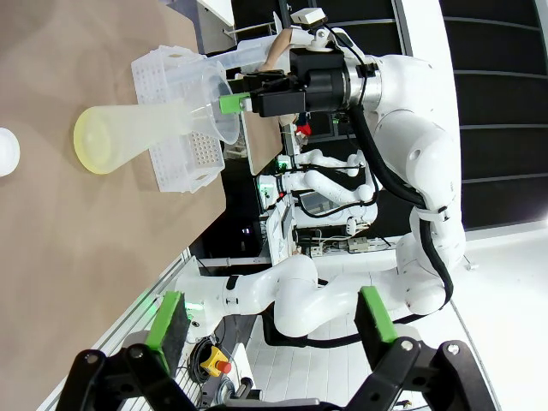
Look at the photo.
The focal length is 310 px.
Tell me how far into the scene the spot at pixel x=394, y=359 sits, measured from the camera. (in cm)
9.2
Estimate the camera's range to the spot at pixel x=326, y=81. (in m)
0.380
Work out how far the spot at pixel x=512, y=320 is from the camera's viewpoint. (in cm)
248.5
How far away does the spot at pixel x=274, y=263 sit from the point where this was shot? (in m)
1.968
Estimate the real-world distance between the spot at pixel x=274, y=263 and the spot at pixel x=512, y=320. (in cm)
275.7
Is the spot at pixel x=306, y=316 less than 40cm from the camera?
No.
